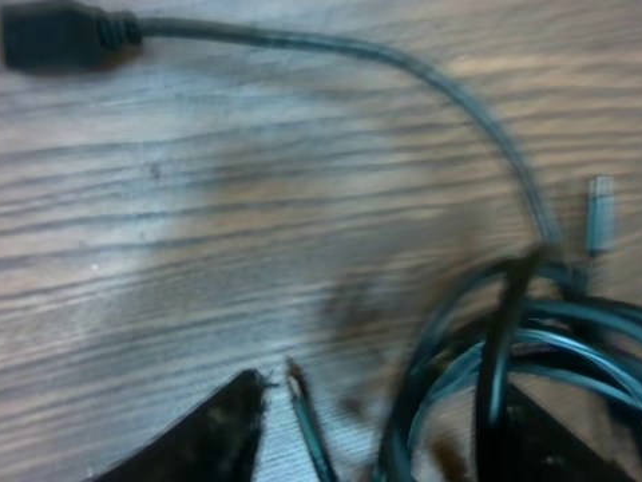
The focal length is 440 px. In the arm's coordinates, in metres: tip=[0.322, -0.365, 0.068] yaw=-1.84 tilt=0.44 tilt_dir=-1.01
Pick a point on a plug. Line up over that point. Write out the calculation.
Plug: at (52, 35)
Spot straight below the gripper: (320, 307)
Error right in the image ~ -0.076 m
Error up in the image ~ 0.086 m
Image right, in the arm's axes = (cos(yaw), sin(yaw)) = (cos(-1.84), sin(-1.84)) = (-0.266, -0.964)
Image up, in the arm's axes = (-sin(yaw), cos(yaw)) = (0.964, -0.266)
Move = error right * image right + error up * image up = -0.076 * (-0.266, -0.964) + 0.086 * (0.964, -0.266) = (0.103, 0.050) m
Goal = tip + move = (0.322, -0.365) + (0.103, 0.050) = (0.425, -0.315) m
Distance to move = sqrt(0.103**2 + 0.050**2) = 0.114 m
Already lined up (within 0.02 m)? 0.114 >= 0.02, so no
